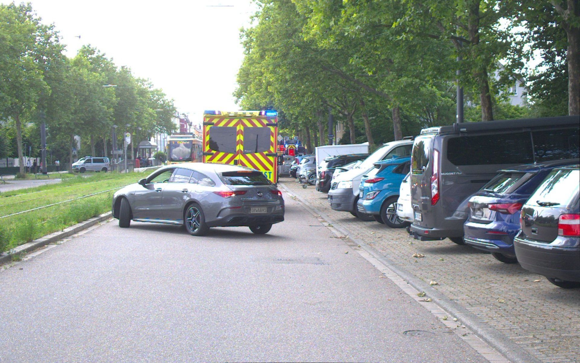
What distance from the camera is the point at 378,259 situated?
1646 centimetres

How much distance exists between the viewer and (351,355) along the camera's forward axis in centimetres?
832

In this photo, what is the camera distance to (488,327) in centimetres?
950

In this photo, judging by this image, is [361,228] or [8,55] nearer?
[361,228]

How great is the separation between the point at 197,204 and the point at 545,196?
10582 mm

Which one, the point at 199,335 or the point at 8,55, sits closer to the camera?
the point at 199,335

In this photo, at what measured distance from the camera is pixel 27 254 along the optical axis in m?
15.6

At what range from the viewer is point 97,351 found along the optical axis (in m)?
8.32

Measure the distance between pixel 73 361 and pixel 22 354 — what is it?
480 millimetres

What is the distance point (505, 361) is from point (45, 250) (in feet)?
33.7

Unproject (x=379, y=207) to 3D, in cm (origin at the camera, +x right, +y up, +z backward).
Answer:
(200, -64, -2261)

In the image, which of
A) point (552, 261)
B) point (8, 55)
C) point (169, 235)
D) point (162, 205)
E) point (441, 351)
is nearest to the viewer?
point (441, 351)

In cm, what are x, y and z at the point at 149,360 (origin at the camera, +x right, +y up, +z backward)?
(-105, -138, -786)

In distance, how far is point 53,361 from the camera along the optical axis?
7.87m

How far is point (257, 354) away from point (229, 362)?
48 cm

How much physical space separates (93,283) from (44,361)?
480 centimetres

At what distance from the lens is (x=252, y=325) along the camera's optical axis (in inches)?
383

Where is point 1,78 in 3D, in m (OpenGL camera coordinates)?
(-20.03, 6.87, -72.21)

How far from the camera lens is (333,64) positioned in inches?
2440

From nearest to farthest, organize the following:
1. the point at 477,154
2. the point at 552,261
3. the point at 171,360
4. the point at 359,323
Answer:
the point at 171,360 → the point at 359,323 → the point at 552,261 → the point at 477,154

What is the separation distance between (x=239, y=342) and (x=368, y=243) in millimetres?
10634

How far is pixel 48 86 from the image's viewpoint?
3035 inches

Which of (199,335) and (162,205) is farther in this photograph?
(162,205)
